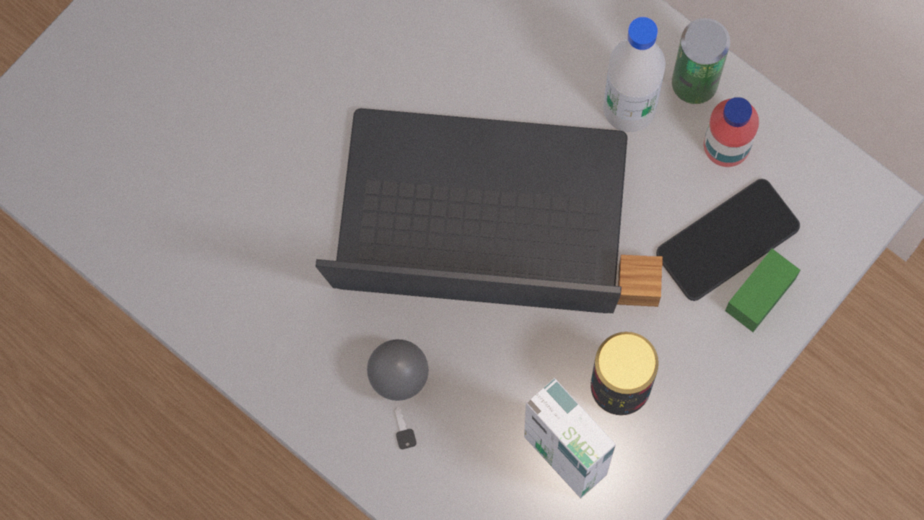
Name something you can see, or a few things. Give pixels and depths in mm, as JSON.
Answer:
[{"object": "can", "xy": [700, 61], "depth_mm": 2232}, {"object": "block", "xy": [762, 290], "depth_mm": 2257}]

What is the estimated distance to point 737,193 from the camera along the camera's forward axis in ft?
7.62

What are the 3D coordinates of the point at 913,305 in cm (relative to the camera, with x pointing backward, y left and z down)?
(-305.3, -66.2, 6.7)

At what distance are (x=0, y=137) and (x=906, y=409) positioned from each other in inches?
54.38

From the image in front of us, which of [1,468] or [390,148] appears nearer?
[390,148]

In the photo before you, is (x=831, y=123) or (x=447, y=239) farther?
(x=831, y=123)

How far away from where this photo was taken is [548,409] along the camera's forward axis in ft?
6.83

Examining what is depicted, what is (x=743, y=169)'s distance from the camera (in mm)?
2337

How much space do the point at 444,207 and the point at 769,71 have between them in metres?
0.72

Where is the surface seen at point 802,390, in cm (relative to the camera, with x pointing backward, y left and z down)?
(-302.2, -49.4, 18.9)

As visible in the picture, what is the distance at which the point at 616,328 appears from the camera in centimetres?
229.0

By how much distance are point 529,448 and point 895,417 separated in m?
0.94

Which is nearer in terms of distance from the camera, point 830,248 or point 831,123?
point 830,248

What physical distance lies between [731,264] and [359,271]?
1.446 feet

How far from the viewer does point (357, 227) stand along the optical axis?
2314 millimetres

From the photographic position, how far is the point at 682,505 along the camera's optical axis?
9.775 ft

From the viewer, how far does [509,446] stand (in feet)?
7.40

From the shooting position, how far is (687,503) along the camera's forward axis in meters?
2.98
